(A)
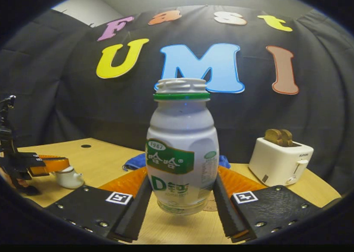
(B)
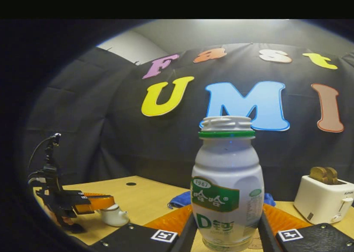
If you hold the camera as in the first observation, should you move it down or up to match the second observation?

up

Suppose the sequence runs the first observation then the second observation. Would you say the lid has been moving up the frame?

no

